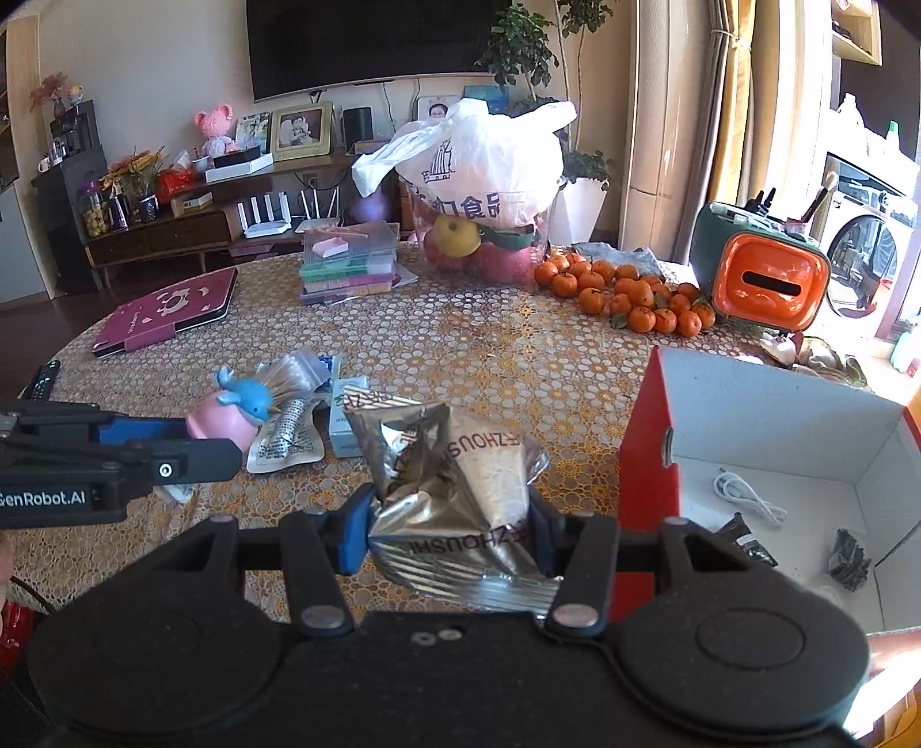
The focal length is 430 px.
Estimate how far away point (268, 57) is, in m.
1.397
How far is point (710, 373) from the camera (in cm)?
28.1
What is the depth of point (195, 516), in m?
0.302
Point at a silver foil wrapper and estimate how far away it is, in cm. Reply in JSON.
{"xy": [452, 473], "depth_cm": 11.9}
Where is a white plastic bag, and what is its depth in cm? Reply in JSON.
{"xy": [494, 170], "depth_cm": 46.1}
